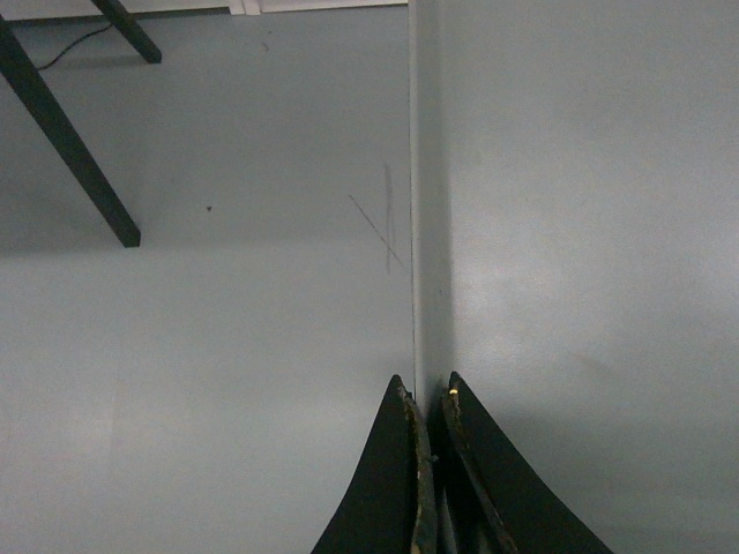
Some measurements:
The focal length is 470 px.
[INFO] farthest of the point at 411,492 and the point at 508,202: The point at 508,202
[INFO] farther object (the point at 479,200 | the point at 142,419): The point at 142,419
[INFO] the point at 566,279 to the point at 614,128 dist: 4.7 centimeters
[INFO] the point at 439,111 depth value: 12.0 centimeters
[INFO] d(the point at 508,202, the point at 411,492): 7.6 centimeters
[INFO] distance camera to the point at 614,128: 12.6 centimeters
